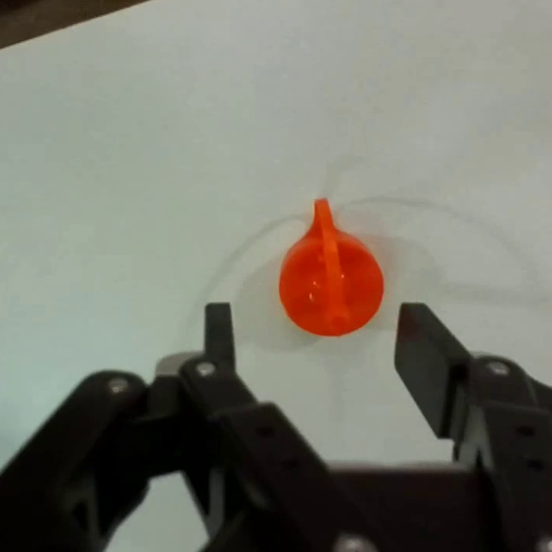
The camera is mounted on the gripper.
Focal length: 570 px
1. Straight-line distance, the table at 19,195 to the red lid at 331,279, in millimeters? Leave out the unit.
136
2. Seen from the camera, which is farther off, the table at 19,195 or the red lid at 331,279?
table
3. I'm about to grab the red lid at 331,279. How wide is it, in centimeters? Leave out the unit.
4.0
